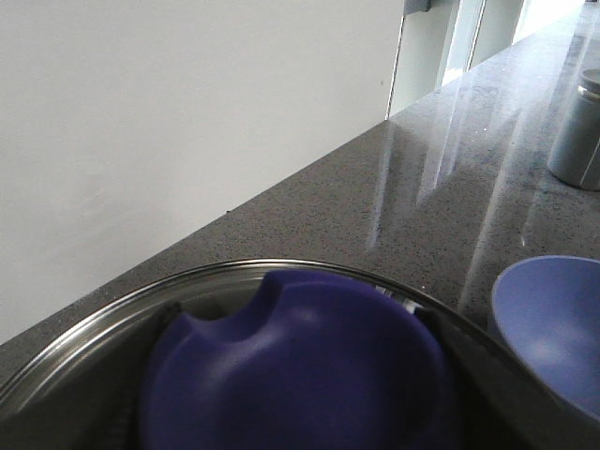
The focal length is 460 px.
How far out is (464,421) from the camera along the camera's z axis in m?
0.08

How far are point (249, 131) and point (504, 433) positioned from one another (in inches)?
16.16

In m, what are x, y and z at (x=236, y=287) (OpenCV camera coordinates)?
(-0.025, 0.031, 0.178)

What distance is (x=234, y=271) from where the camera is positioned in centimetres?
18.2

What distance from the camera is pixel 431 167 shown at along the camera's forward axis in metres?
0.59

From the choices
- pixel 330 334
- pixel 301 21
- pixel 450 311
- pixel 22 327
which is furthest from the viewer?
pixel 301 21

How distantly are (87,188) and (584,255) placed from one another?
44.8 cm

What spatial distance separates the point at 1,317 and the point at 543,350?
37.8 cm

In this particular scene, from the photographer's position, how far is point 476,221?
493 mm

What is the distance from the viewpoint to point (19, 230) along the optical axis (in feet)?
0.99

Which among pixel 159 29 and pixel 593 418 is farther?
pixel 159 29

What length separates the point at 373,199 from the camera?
1.699 feet

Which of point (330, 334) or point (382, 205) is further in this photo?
point (382, 205)

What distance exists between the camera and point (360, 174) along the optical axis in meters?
0.56

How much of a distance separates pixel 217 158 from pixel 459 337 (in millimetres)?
365

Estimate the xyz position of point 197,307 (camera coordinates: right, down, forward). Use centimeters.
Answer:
(-3.8, 3.8, 17.1)

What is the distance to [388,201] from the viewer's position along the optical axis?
1.694 ft

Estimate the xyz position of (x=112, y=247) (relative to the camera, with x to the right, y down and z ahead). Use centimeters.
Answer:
(-15.0, 3.2, 37.0)

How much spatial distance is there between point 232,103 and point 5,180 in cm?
19.7

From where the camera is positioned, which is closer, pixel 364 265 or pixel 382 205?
pixel 364 265

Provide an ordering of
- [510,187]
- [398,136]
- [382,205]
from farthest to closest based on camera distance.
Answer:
[398,136], [510,187], [382,205]

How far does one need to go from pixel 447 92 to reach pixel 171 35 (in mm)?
619

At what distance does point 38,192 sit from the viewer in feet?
0.99
